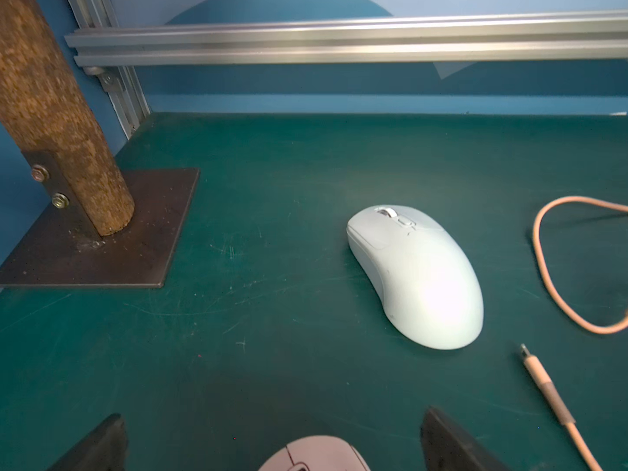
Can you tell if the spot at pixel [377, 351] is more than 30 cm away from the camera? no
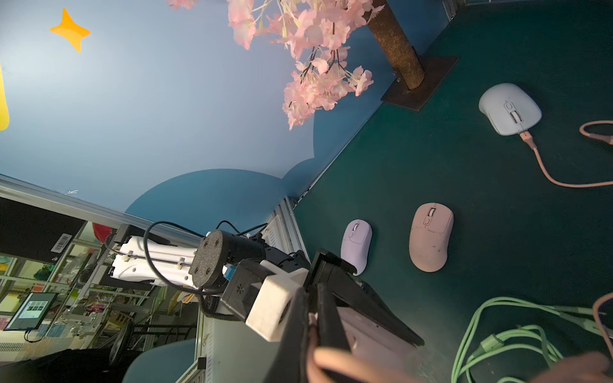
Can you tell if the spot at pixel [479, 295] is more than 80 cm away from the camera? no
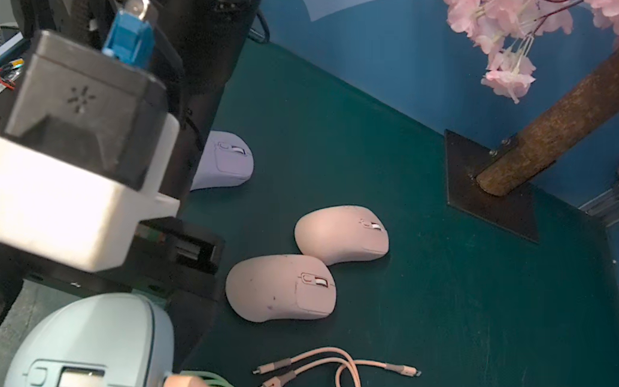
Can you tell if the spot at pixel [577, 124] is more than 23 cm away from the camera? yes
